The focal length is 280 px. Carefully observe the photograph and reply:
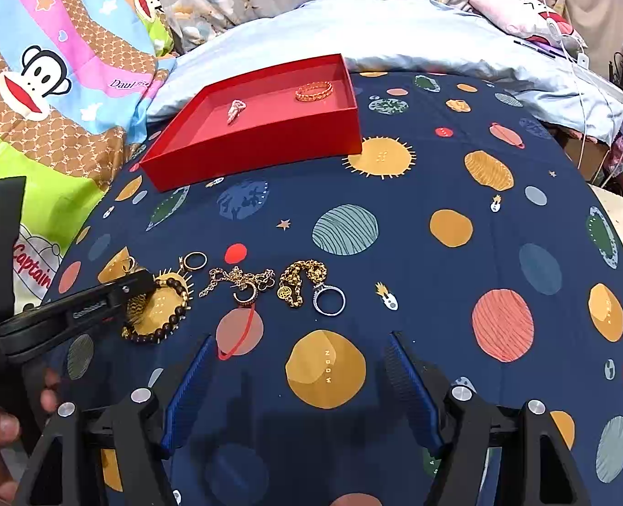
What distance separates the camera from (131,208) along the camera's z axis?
0.308 metres

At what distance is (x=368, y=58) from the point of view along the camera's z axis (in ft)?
1.277

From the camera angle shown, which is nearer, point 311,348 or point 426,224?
point 311,348

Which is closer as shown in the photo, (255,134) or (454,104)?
(255,134)

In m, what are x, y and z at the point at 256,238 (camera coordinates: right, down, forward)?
(-0.044, -0.012, 0.225)

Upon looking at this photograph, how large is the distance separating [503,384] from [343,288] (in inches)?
4.75

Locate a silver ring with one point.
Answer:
[328, 301]

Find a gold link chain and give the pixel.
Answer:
(237,279)

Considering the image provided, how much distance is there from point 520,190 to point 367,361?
0.673ft

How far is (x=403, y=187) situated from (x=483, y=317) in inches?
4.95

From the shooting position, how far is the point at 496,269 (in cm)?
16.5

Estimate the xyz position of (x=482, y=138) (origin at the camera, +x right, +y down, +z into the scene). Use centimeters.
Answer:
(19.0, -12.9, 25.2)

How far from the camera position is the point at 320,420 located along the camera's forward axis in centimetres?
13.6

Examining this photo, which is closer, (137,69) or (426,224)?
(426,224)

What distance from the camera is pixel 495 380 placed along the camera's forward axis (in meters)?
0.125

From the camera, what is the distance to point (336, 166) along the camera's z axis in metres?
0.258

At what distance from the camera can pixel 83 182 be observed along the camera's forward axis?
1.132 feet

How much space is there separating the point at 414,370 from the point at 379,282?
0.322 feet

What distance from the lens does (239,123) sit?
1.212 feet
